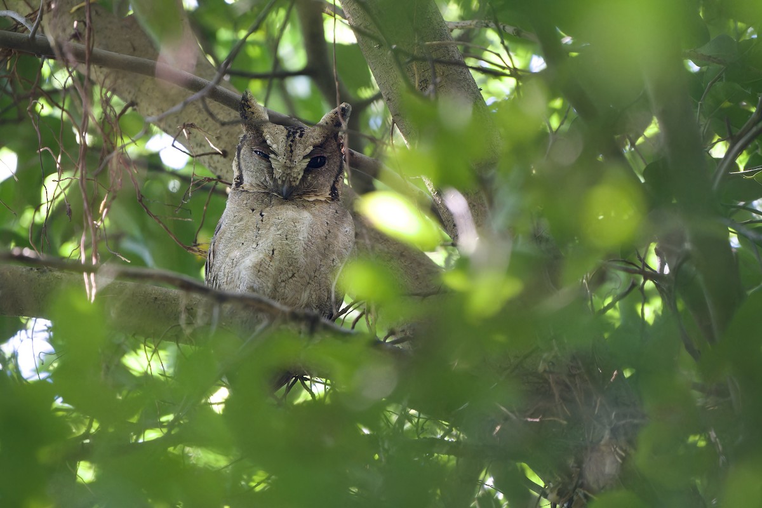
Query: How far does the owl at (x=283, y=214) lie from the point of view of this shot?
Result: 74 cm
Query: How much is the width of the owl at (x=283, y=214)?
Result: 10 cm
